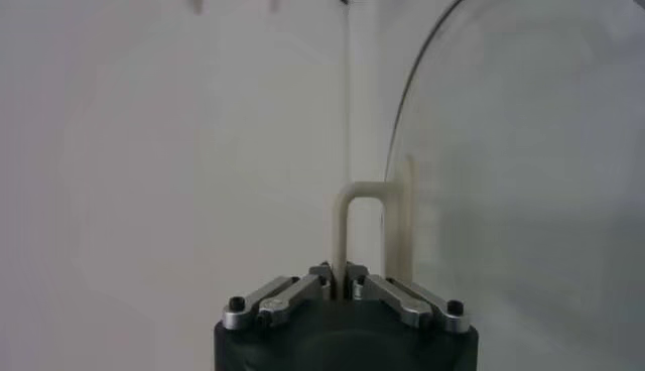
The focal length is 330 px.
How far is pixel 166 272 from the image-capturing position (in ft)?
1.672

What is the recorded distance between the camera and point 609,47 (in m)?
0.138

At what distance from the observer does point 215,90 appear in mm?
516

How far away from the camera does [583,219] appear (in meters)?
0.152

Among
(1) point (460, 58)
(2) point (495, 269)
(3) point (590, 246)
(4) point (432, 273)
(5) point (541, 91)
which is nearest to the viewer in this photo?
(3) point (590, 246)

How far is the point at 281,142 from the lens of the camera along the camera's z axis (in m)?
0.531

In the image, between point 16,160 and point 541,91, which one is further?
point 16,160

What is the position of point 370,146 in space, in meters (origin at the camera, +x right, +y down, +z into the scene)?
(0.063, -0.055, 0.453)

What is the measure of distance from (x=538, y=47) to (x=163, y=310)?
1.837 feet

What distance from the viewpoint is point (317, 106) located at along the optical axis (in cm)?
53.9

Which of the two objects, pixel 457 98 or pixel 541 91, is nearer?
pixel 541 91

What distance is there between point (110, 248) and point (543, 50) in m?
0.571

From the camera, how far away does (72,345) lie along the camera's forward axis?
0.493 m

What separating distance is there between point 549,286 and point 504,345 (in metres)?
0.056

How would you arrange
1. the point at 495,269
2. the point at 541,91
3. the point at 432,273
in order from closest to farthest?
the point at 541,91, the point at 495,269, the point at 432,273

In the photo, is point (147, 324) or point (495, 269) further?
point (147, 324)

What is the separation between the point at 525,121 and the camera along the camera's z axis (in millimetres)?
183

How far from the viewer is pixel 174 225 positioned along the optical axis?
51.0cm

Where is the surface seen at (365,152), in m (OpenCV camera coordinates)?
(0.059, -0.049, 0.475)

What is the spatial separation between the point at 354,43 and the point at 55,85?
451mm

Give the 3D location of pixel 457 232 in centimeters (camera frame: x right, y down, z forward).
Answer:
(10.1, 3.5, 25.2)

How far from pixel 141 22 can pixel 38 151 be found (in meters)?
0.244

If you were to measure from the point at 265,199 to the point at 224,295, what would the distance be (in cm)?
16.6
